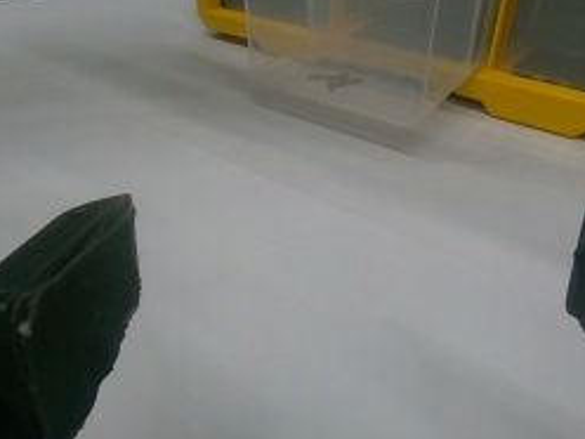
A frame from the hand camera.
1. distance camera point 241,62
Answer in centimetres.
39.3 cm
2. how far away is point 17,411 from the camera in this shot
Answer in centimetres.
6.7 cm
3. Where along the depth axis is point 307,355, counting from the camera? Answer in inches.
7.0 in
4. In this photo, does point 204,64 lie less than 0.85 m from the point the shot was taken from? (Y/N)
Y
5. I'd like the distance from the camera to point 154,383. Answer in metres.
0.171 m
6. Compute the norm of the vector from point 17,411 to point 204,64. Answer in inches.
13.9 in
